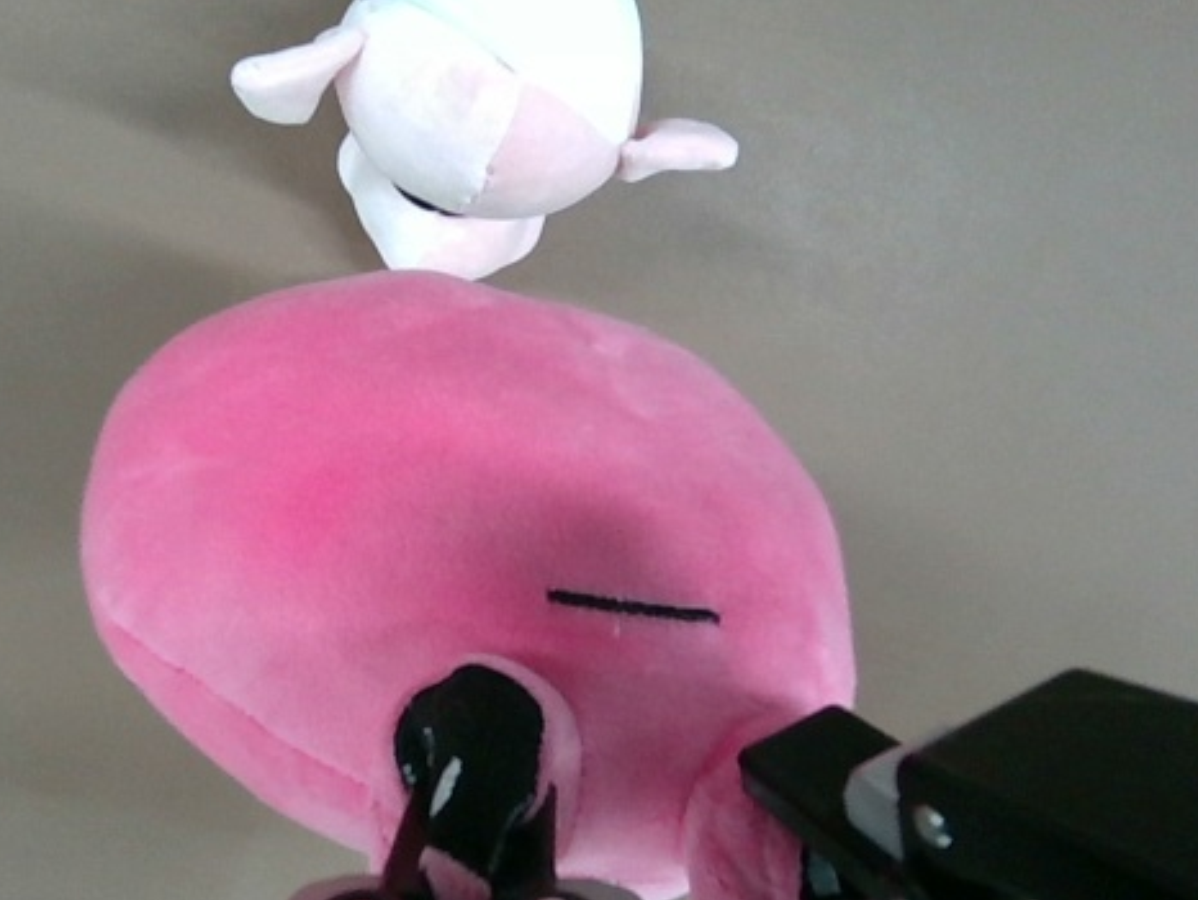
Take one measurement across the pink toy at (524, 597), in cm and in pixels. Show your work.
Real size ≈ 14.6 cm
Edges: (89, 479), (851, 687)
Size in the image = √((851 - 89)² + (687 - 479)²) = 790 px
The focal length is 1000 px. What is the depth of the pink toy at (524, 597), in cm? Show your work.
Depth = focal length × real size / size in the image = 1000 × 14.6 / 790 = 18.5 cm
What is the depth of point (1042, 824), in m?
0.12
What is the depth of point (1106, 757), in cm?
13.1
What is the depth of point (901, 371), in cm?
54.2
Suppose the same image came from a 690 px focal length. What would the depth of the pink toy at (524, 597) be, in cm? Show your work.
Depth = focal length × real size / size in the image = 690 × 14.6 / 790 = 12.8 cm
